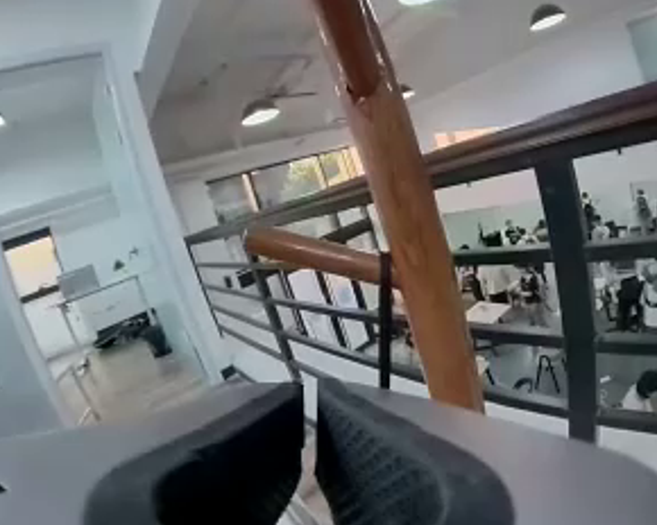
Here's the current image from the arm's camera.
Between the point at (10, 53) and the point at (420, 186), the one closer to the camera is the point at (420, 186).
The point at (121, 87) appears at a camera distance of 1.83 m.
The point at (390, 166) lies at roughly 0.16 m from the camera.
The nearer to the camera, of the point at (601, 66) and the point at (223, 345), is the point at (223, 345).
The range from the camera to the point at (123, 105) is 1.86 m.
